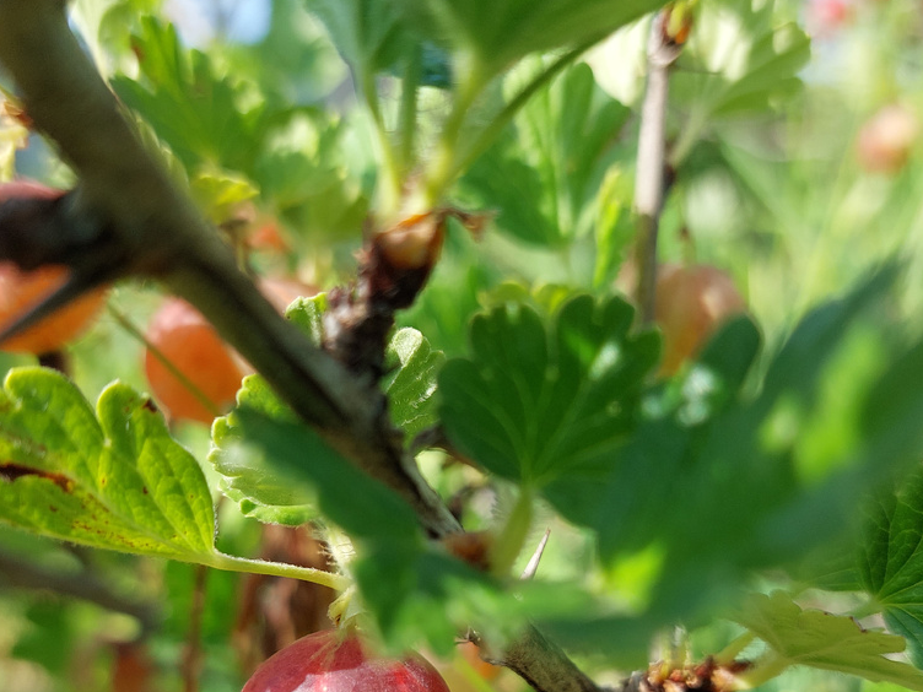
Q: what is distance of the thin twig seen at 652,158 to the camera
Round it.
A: ~15 cm
